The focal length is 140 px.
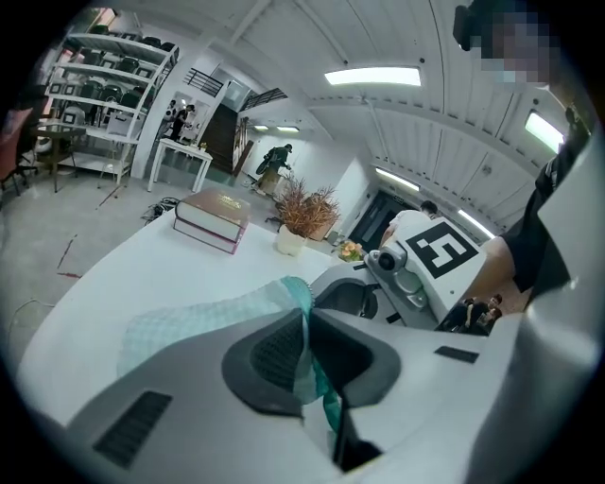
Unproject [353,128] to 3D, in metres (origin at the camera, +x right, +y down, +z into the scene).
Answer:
(1.109, -2.535, 2.587)

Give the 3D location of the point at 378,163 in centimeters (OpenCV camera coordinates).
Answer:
(199.9, -209.2, 325.2)

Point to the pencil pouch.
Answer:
[203, 320]

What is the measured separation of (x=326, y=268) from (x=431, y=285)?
486 mm

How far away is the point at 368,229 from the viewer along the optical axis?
4974 millimetres

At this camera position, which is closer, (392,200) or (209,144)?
(209,144)

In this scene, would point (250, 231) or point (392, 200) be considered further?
point (392, 200)

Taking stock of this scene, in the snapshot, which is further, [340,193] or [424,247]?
[340,193]

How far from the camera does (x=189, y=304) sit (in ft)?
0.552

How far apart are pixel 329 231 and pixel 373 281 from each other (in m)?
4.099

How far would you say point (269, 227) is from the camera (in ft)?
9.022

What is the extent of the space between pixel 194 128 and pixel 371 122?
436.4cm

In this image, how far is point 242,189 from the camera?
3497 mm

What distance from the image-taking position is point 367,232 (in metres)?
4.993

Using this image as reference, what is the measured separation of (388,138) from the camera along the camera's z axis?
2.244 m

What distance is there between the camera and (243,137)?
4095 mm

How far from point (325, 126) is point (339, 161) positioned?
0.950m

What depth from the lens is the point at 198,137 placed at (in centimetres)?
275.5
